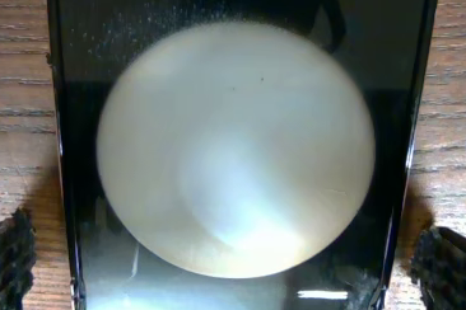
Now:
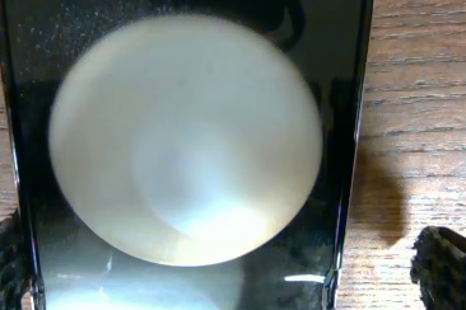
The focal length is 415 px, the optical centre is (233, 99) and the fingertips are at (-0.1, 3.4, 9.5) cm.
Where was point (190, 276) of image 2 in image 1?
[232, 288]
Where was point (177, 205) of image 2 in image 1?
[221, 215]
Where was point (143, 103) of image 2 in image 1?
[191, 111]
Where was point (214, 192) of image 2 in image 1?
[258, 204]
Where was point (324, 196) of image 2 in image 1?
[372, 212]
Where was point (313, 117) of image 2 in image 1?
[366, 129]
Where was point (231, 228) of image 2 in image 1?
[274, 241]
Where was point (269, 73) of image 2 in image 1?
[322, 83]
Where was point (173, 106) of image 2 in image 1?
[221, 114]
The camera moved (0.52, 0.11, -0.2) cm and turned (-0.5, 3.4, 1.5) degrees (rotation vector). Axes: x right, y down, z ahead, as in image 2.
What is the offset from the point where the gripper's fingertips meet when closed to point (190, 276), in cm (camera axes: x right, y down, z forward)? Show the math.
Match in image 1: (232, 288)
Lens distortion: small
With the camera's turn undone = (232, 288) rotated by (0.5, -3.4, -1.5) degrees = (212, 284)
Parallax in x = 212 − 190 = 22 px
Pixels from centre = 212 − 233 = -21 px
Depth = (focal length × move right − pixels from centre × move ahead) / parallax = (415 × 0.52 − (-21) × (-0.2)) / 22 = (215.8 − 4.2) / 22 = 211.6 / 22 = 9.6 cm
Right of the camera = (x − centre x) × depth / focal length = (190 − 233) × 9.6 / 415 = -1.0 cm
Down from the camera = (y − centre y) × depth / focal length = (276 − 99) × 9.6 / 415 = 4.1 cm
Offset = (right, down, depth) − fingertips = (-1.0, 4.1, 9.6) − (-0.1, 3.4, 9.5) = (-0.9, 0.7, 0.1) cm
If I closed now, would that point be between the fingertips? yes
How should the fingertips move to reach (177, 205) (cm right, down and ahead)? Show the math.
Match in image 1: (221, 215)
Lens distortion: small
With the camera's turn undone = (221, 215) rotated by (0.5, -3.4, -1.5) degrees = (199, 212)
Parallax in x = 199 − 177 = 22 px
Pixels from centre = 199 − 233 = -34 px
Depth = (focal length × move right − pixels from centre × move ahead) / parallax = (415 × 0.52 − (-34) × (-0.2)) / 22 = (215.8 − 6.8) / 22 = 209 / 22 = 9.5 cm
Right of the camera = (x − centre x) × depth / focal length = (177 − 233) × 9.5 / 415 = -1.3 cm
Down from the camera = (y − centre y) × depth / focal length = (205 − 99) × 9.5 / 415 = 2.4 cm
Offset = (right, down, depth) − fingertips = (-1.3, 2.4, 9.5) − (-0.1, 3.4, 9.5) = (-1.2, -1.0, 0.0) cm
If I closed now, would that point be between the fingertips? yes
